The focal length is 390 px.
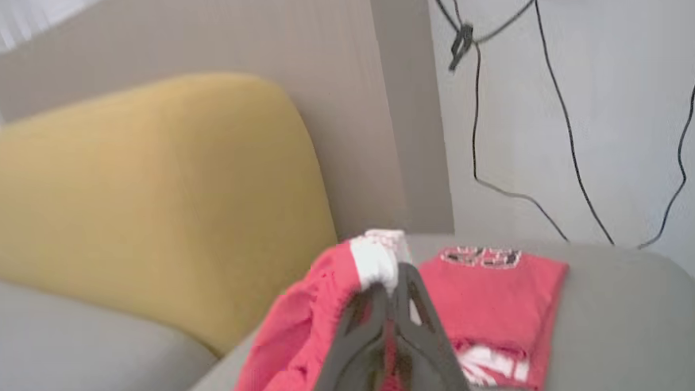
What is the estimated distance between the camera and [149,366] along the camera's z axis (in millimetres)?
555

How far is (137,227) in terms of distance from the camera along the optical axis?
683 mm

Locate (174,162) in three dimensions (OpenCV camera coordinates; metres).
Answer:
(-0.244, -0.046, 0.578)

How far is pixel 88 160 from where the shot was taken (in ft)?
2.32

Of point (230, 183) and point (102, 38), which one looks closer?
point (230, 183)

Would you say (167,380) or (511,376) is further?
(167,380)

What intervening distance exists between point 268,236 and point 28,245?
0.80m

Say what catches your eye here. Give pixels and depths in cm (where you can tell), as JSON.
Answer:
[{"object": "red cloth", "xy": [276, 385]}, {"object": "folded red jersey", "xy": [497, 304], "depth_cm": 39.2}]

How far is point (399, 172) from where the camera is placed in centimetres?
73.9

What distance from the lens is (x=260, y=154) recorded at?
0.62m

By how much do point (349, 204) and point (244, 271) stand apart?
0.937ft

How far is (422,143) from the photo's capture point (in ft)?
2.62

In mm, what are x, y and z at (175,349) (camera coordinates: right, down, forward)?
(-255, 229, 590)

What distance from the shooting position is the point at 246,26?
81.6cm

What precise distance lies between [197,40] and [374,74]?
1.491 feet

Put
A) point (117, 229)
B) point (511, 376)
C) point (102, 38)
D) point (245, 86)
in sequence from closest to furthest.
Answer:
point (511, 376)
point (245, 86)
point (117, 229)
point (102, 38)

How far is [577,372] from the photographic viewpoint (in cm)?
31.8

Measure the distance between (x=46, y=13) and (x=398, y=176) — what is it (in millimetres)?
1573
